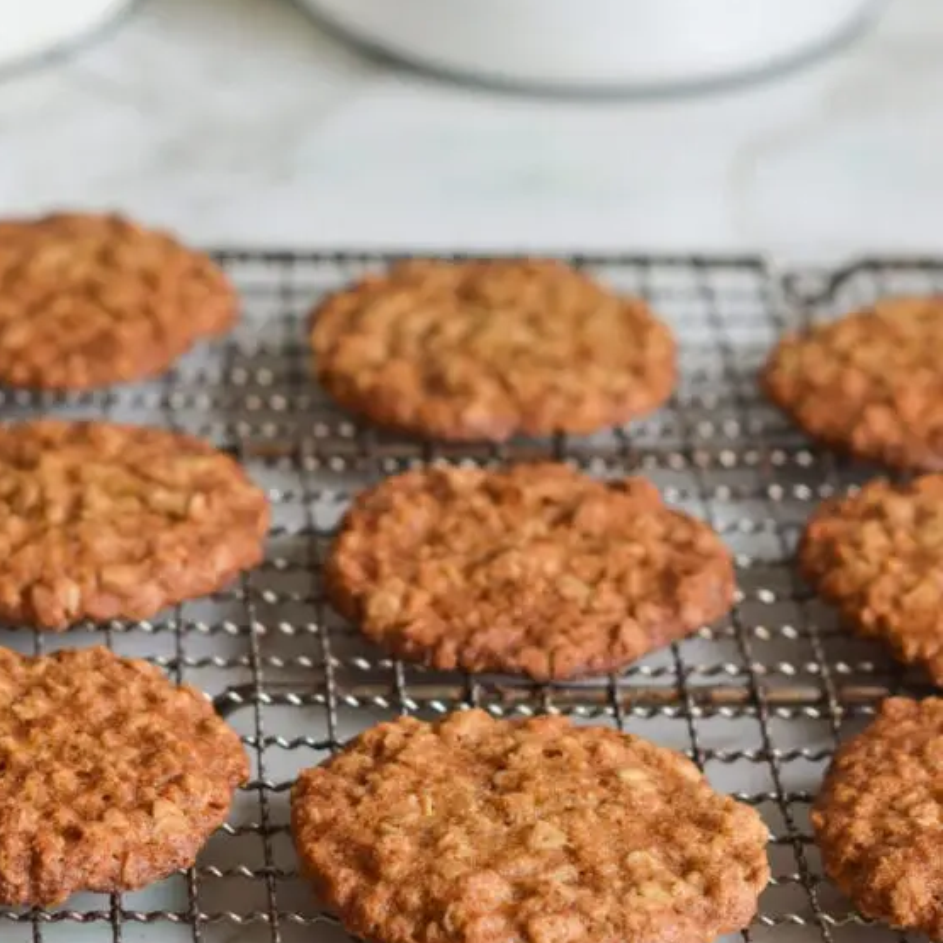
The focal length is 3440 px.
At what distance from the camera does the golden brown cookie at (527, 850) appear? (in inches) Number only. 21.5
